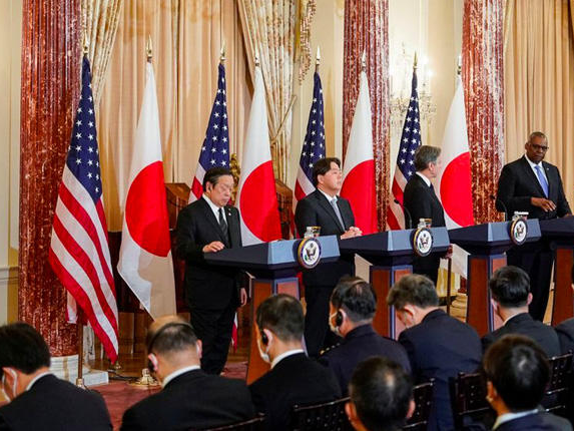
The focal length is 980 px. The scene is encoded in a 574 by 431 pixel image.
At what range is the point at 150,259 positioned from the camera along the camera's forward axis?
23.2 feet

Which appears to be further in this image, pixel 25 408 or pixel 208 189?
pixel 208 189

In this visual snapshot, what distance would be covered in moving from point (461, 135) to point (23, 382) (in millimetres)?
6652

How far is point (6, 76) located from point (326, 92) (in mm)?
3800

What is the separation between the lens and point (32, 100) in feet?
22.1

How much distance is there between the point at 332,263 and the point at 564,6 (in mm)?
7590

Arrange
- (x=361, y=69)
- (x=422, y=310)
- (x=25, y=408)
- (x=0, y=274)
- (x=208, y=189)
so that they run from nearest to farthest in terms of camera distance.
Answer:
(x=25, y=408) < (x=422, y=310) < (x=208, y=189) < (x=0, y=274) < (x=361, y=69)

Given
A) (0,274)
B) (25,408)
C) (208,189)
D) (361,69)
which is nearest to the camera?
(25,408)

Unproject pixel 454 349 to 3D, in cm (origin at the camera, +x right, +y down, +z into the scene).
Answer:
(71, 57, 415)

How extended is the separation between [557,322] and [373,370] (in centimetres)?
525

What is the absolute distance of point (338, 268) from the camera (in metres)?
6.64

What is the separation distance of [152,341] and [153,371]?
4.0 inches

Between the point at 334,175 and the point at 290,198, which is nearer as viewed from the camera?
the point at 334,175

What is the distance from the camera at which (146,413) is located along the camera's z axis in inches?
123

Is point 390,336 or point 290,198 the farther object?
point 290,198

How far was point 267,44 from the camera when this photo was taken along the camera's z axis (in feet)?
31.6

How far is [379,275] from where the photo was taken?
256 inches

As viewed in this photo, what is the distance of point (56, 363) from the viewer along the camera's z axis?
6870 mm

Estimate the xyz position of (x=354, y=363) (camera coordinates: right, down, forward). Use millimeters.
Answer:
(264, 581, 3860)

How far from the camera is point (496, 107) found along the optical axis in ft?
33.4

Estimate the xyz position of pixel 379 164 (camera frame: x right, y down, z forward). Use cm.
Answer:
(87, -48, 932)

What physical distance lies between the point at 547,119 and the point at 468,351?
29.0 ft

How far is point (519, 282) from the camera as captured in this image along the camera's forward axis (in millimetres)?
4362
